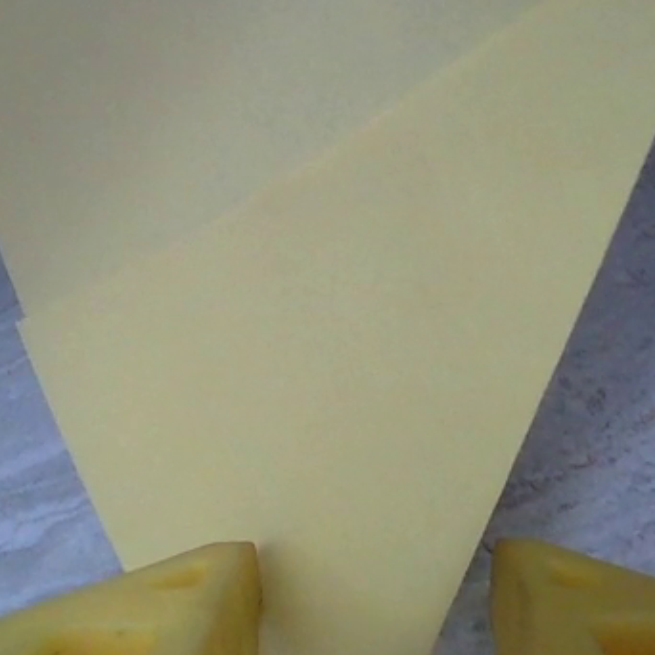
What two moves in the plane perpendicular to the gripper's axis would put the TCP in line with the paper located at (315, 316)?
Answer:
0.7cm left, then 2.9cm up
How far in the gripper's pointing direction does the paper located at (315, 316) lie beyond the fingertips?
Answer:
1.6cm
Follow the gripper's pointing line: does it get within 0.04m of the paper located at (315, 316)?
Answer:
yes
